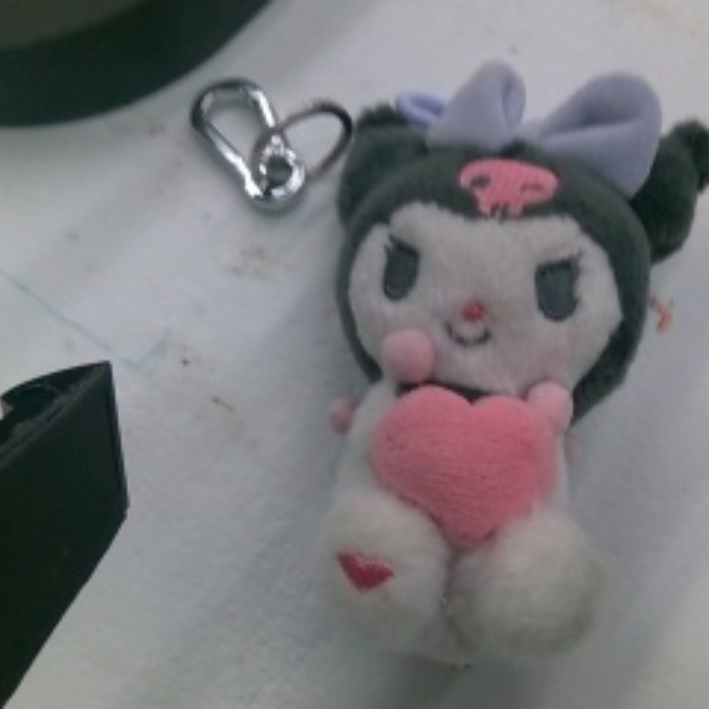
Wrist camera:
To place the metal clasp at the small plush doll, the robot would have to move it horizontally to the right in the image.
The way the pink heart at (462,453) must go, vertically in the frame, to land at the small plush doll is up.
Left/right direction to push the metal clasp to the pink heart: right.
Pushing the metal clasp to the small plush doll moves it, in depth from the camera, closer
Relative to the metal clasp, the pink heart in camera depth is closer.
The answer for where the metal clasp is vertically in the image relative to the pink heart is up.
